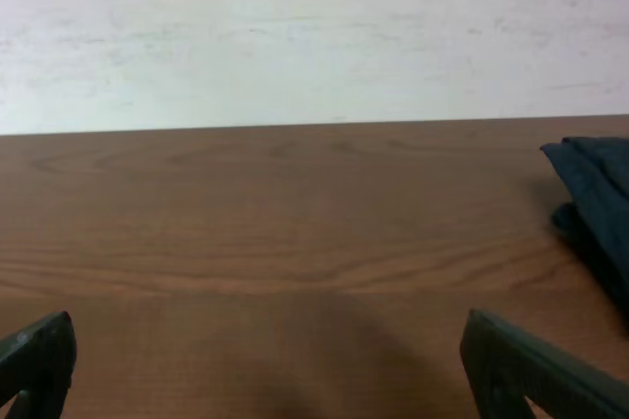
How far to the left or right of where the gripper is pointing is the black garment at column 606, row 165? Roughly 27.6 cm right.
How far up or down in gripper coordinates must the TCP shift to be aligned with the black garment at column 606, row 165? The gripper should go 3.5 cm down.
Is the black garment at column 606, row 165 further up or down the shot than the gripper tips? The black garment at column 606, row 165 is further up in the shot.
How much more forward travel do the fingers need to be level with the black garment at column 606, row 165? About 23.0 cm along the axis.
